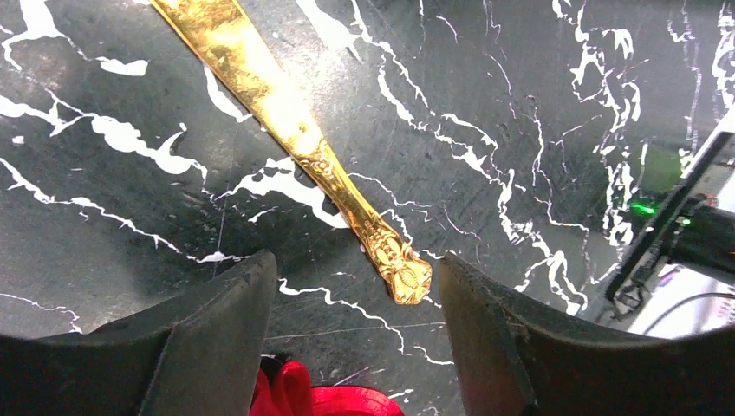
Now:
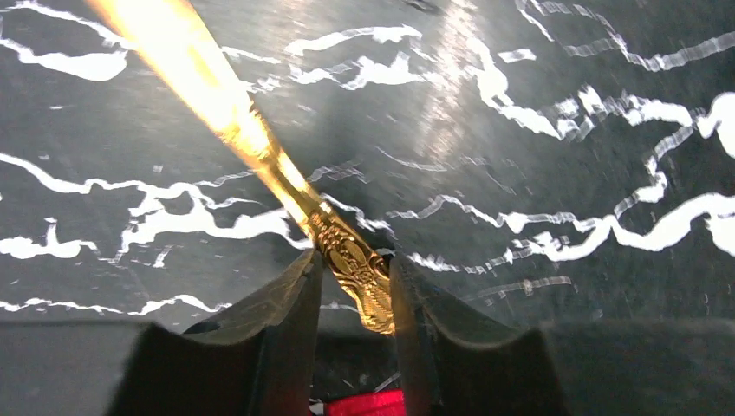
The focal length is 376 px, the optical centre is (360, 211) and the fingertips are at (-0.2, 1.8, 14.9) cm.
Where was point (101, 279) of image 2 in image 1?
[187, 210]
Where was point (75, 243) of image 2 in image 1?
[188, 162]
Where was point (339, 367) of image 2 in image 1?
[325, 357]
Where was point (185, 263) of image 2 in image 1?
[276, 228]
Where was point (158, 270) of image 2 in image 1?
[247, 224]
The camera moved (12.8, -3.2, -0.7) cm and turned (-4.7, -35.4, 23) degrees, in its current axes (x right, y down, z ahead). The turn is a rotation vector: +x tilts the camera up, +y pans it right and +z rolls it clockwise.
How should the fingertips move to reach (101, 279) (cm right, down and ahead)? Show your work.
Same point in image 1: (187, 210)
Lens distortion: small
Corrected for the turn = (187, 210) rotated by (4.7, 35.4, -23) degrees = (431, 198)
Shift in x = 431 − 101 = 330 px
Pixels from centre = 431 − 360 = 71 px
Depth = (focal length × move right − pixels from centre × move ahead) ÷ shift = (376 × 12.8 − 71 × (-0.7)) ÷ 330 = (4812.8 − (-49.7)) ÷ 330 = 4862.5 ÷ 330 = 14.7 cm
Right of the camera ≈ -10.3 cm
Down from the camera ≈ 2.7 cm
Offset = (right, down, depth) − fingertips = (-10.3, 2.7, 14.7) − (-0.2, 1.8, 14.9) = (-10.1, 0.9, -0.2) cm
Between the fingers? no
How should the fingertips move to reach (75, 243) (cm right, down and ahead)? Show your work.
Same point in image 1: (188, 162)
Lens distortion: small
Corrected for the turn = (188, 162) rotated by (4.7, 35.4, -23) degrees = (415, 157)
Shift in x = 415 − 75 = 340 px
Pixels from centre = 415 − 360 = 55 px
Depth = (focal length × move right − pixels from centre × move ahead) ÷ shift = (376 × 12.8 − 55 × (-0.7)) ÷ 340 = (4812.8 − (-38.5)) ÷ 340 = 4851.3 ÷ 340 = 14.3 cm
Right of the camera ≈ -11.0 cm
Down from the camera ≈ 1.3 cm
Offset = (right, down, depth) − fingertips = (-11.0, 1.3, 14.3) − (-0.2, 1.8, 14.9) = (-10.8, -0.5, -0.6) cm
Between the fingers? no
